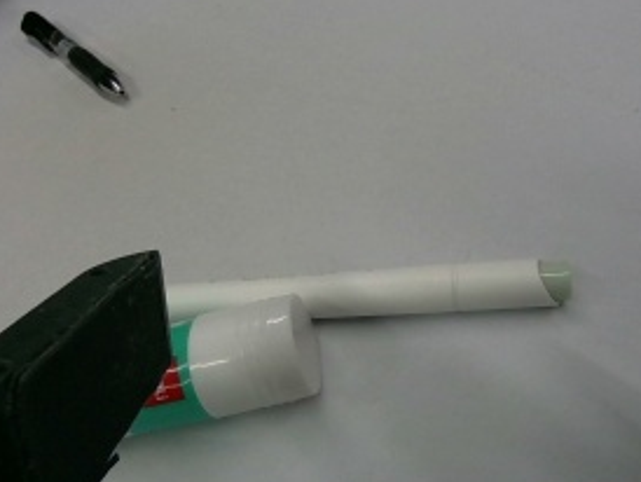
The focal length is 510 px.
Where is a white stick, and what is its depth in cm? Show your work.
Location: (504, 284)
Edges: (367, 272), (370, 314)
Span in the image = sqrt((370 - 367)^2 + (314 - 272)^2) = 42 px
Physical span: about 1.2 cm
Distance from the camera = focal length * physical span / span in the image = 510 * 1.2 / 42 = 14.6 cm
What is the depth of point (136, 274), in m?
0.079
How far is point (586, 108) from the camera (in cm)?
17.5
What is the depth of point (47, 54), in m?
0.293
